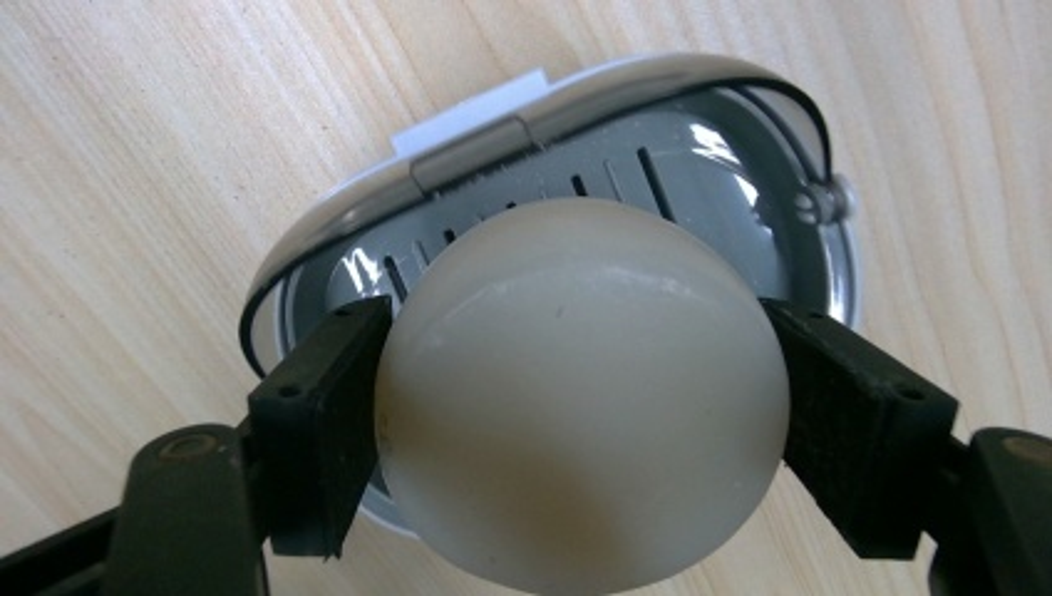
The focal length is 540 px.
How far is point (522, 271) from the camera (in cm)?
7.2
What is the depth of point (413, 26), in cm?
13.8
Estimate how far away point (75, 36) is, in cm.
13.7
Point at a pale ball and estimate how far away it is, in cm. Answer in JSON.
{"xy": [579, 398], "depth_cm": 7.6}
